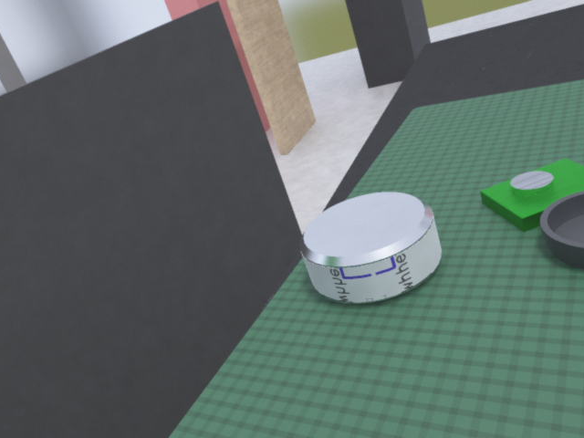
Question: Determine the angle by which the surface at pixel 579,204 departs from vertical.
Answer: 6°.

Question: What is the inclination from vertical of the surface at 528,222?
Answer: 0°.

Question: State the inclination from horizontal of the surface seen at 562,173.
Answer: 0°.

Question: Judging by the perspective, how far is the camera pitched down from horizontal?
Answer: 25°.

